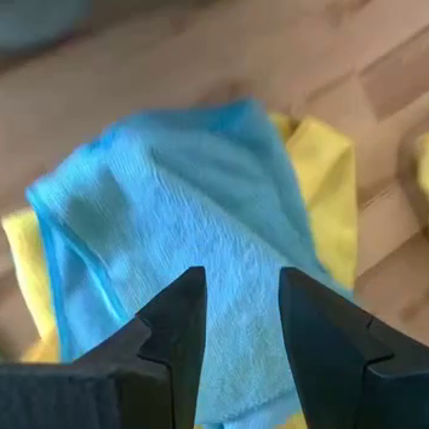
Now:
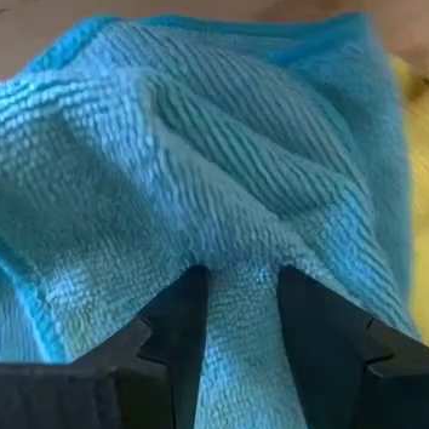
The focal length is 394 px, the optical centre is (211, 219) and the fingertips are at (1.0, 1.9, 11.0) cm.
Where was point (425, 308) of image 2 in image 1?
[332, 252]
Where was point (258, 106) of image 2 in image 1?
[205, 151]
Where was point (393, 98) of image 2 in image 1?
[272, 137]
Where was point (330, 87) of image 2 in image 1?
[241, 137]
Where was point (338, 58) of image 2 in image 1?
[242, 122]
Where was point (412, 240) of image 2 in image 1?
[307, 212]
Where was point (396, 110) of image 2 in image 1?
[279, 143]
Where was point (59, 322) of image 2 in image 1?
[117, 289]
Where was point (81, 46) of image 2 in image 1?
[113, 137]
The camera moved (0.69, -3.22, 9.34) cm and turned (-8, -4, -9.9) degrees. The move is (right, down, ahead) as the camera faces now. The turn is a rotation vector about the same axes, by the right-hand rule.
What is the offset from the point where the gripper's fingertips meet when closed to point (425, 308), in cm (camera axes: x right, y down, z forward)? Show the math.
Same point in image 1: (332, 252)
Lens distortion: small
Corrected for the turn = (332, 252) rotated by (8, 4, 9.9) degrees = (359, 220)
Shift in y = 220 − 308 = -88 px
Pixels from centre = 220 − 219 = 1 px
Depth = (focal length × move down − pixels from centre × move ahead) / shift = (394 × (-3.22) − 1 × 9.34) / (-88) = (-1268.68 − 9.34) / (-88) = -1278.02 / (-88) = 14.5 cm
Right of the camera = (x − centre x) × depth / focal length = (425 − 211) × 14.5 / 394 = 7.9 cm
Down from the camera = (y − centre y) × depth / focal length = (308 − 219) × 14.5 / 394 = 3.3 cm
Offset = (right, down, depth) − fingertips = (7.9, 3.3, 14.5) − (1.0, 1.9, 11.0) = (6.9, 1.4, 3.5) cm
Between the fingers? no
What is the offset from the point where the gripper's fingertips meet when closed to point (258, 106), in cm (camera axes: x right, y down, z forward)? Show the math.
Same point in image 1: (205, 151)
Lens distortion: small, but the point shifts too little to triangulate reliably
Depth by eye ≈ 9.7 cm
Right of the camera = (x − centre x) × depth / focal length = (258 − 211) × 9.7 / 394 = 1.2 cm
Down from the camera = (y − centre y) × depth / focal length = (106 − 219) × 9.7 / 394 = -2.8 cm
Offset = (right, down, depth) − fingertips = (1.2, -2.8, 9.7) − (1.0, 1.9, 11.0) = (0.2, -4.7, -1.3) cm
Between the fingers? no
